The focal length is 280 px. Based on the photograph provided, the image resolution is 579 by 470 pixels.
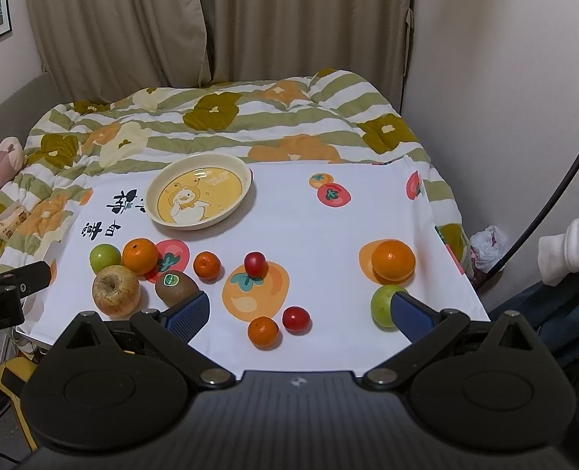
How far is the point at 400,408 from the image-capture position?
0.148ft

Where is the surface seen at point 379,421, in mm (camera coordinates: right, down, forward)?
(16, 35, 42)

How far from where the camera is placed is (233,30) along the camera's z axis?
1132mm

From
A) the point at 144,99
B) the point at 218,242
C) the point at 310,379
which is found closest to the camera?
the point at 310,379

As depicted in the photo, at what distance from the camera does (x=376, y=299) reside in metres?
0.330

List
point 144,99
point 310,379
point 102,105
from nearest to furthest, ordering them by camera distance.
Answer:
point 310,379
point 144,99
point 102,105

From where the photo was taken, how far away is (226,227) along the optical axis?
1.491ft

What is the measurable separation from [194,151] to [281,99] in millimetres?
465

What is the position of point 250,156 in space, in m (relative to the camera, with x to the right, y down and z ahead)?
(-0.123, -0.248, 0.872)

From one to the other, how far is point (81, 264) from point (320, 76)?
4.023 feet

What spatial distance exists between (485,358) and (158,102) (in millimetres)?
1516

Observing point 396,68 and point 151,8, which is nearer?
point 151,8

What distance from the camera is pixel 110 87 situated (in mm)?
1294

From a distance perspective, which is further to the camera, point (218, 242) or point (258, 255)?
point (218, 242)

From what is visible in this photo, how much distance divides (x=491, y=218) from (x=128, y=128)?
146.7 centimetres

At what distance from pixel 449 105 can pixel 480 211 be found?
46.4 centimetres

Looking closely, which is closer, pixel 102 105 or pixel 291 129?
pixel 291 129

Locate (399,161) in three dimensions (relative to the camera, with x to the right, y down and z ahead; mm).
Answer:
(225, -150, 538)

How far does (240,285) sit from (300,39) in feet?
4.413

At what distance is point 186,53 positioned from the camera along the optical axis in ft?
3.592

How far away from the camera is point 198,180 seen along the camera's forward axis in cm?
52.6

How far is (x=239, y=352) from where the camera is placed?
323 millimetres

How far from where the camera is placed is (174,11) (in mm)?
921
